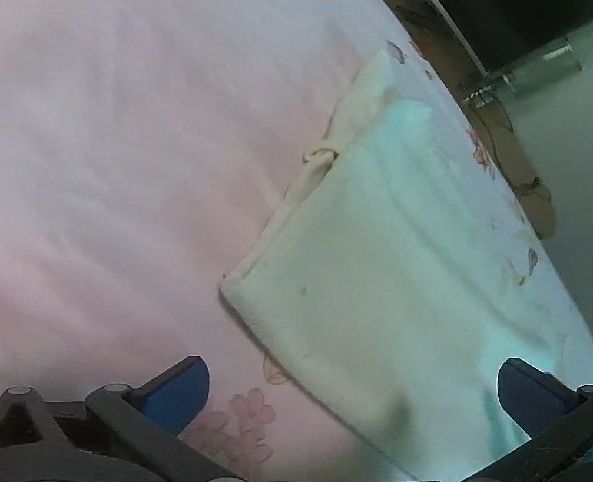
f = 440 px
Give the 3D distance separating the point at (128, 55) and the point at (96, 131). (Unit: centimetres) Digits only.
4.0
Find the real distance, not the image one, between the point at (355, 162) and the point at (169, 262). (Unit: centimetres) Digits only.
12.7
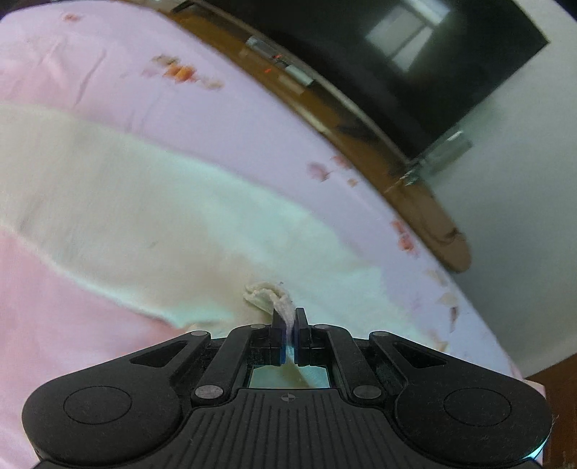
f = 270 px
Give the 3D distance separating the point at (497, 293) and the point at (341, 315). (Unit: centimetres) Digits only.
131.7
Find the real distance, not the image one, between the point at (192, 262) and the point at (450, 81). (Unit: centimetres) Digits only.
79.0
